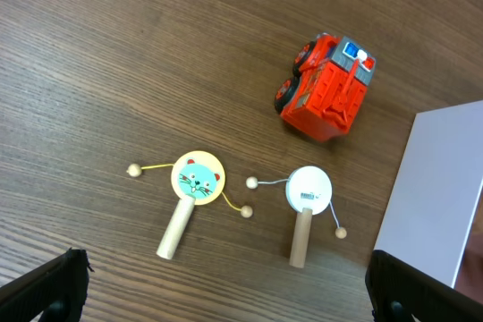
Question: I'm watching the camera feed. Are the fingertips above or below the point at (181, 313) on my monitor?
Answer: above

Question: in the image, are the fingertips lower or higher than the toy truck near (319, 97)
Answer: lower

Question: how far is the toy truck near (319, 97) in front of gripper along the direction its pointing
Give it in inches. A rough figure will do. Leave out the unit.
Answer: 6

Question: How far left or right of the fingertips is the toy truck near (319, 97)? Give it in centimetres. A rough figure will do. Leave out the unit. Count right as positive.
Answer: 7

